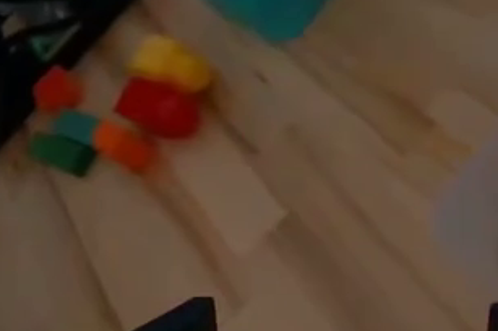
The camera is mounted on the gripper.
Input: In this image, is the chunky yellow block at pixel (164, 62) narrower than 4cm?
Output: Yep
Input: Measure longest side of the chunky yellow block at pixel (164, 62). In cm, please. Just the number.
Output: 6.1
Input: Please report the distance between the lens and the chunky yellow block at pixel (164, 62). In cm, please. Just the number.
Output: 38.0
